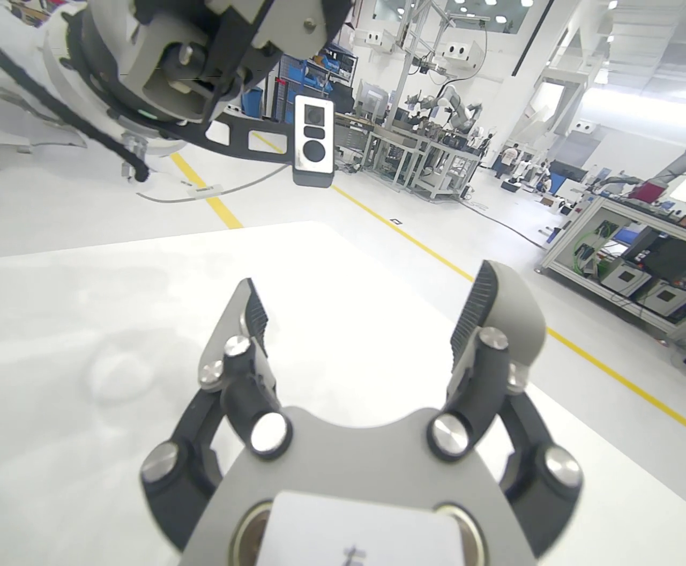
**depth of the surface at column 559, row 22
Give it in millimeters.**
4319

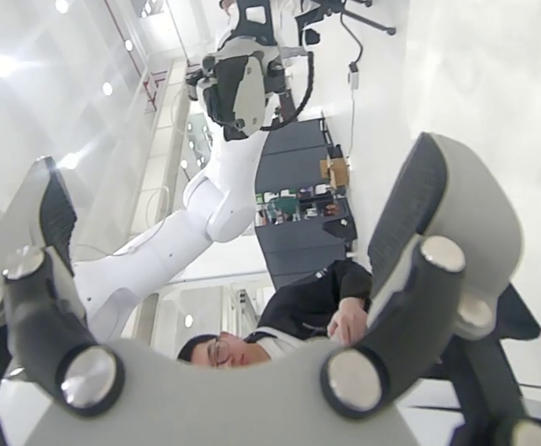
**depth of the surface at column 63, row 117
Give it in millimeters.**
4351

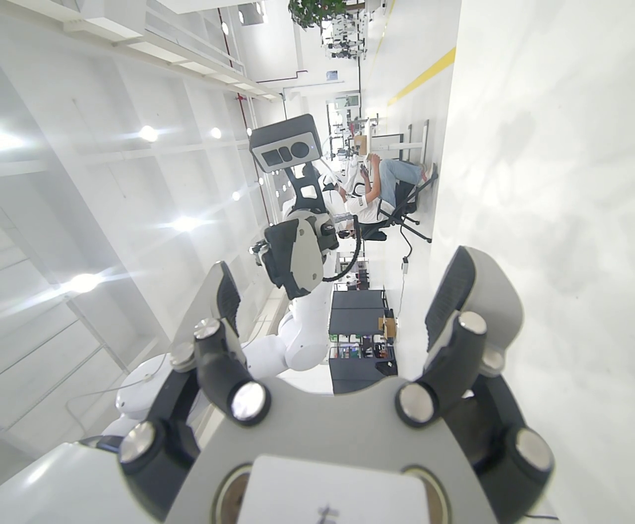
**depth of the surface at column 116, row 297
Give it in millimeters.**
3398

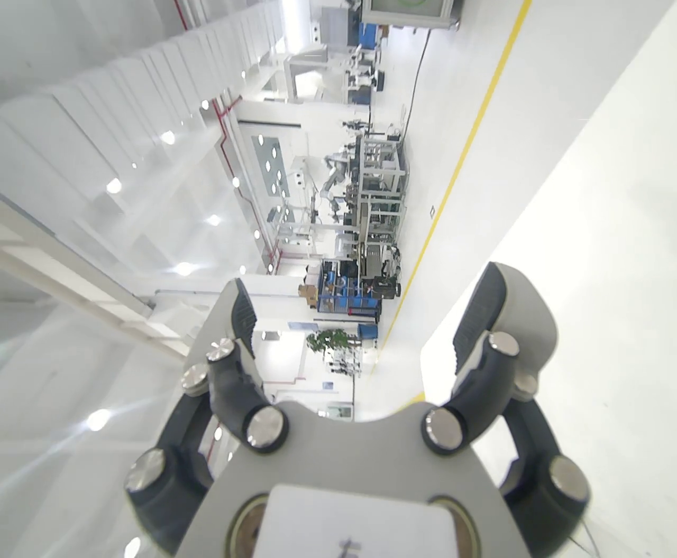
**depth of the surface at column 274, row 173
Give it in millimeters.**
6208

